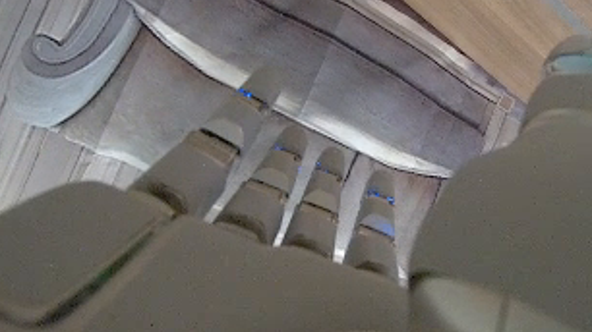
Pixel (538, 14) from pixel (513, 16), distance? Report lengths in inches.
1.7 in.
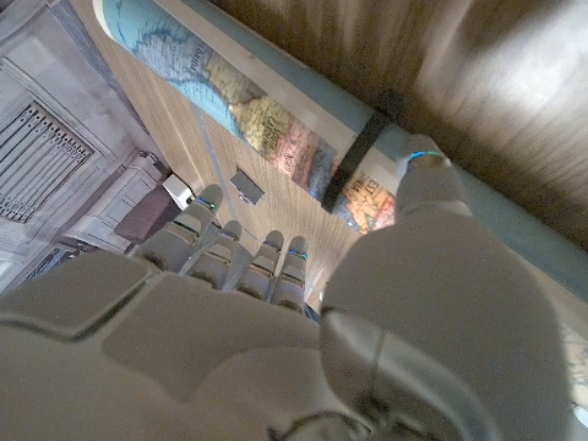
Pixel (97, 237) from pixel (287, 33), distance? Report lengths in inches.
30.1 in.
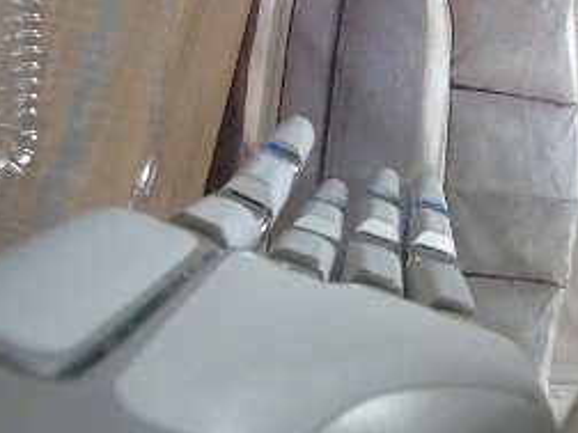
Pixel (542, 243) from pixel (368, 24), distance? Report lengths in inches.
11.8 in.
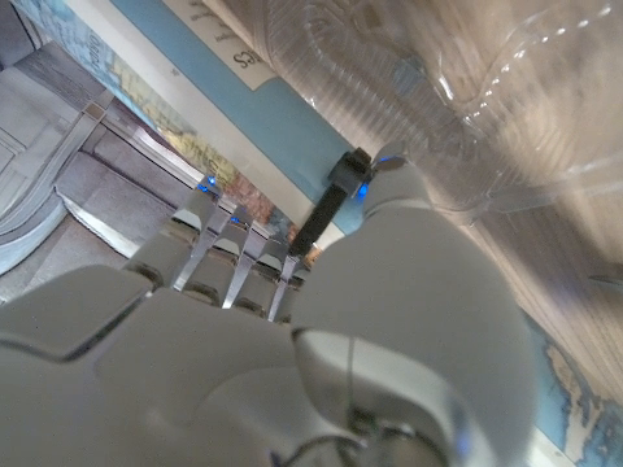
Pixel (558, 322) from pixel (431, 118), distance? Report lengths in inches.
8.0 in.
